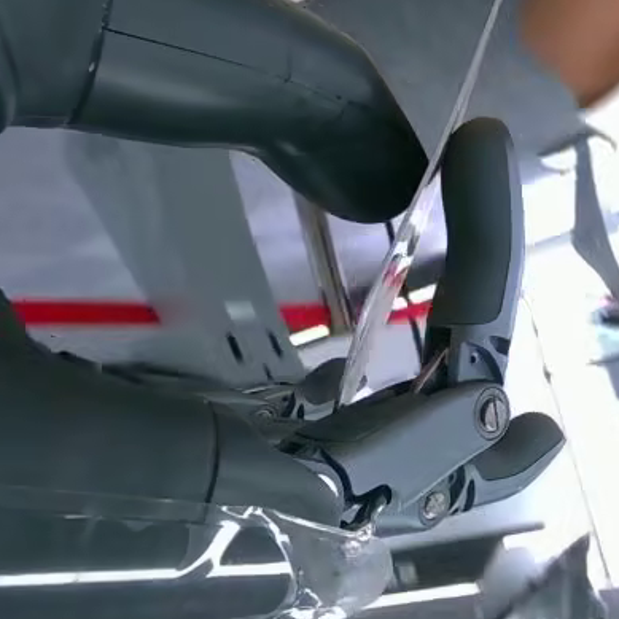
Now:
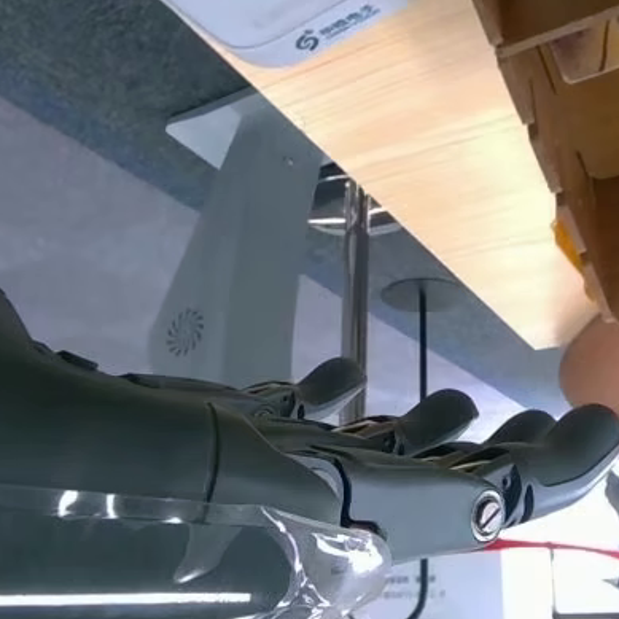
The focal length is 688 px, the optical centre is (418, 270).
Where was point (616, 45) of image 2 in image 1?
out of view
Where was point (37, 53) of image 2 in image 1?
out of view
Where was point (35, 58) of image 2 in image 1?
out of view
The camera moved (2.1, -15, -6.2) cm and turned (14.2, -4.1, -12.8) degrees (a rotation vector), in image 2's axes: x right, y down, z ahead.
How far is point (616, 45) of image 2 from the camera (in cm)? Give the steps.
Same point in image 1: out of view, so can't triangulate
Depth by eye ≈ 22.7 cm
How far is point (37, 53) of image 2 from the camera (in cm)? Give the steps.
Same point in image 1: out of view, so can't triangulate
Depth by eye ≈ 144.7 cm
